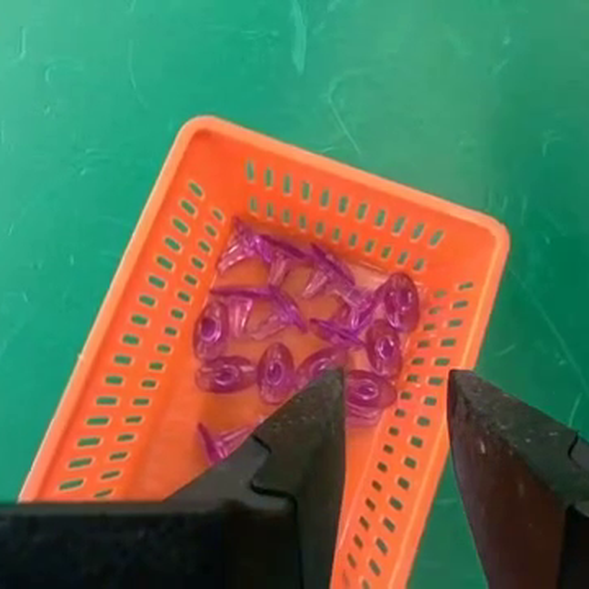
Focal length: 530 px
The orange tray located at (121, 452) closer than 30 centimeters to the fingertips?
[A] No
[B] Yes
B
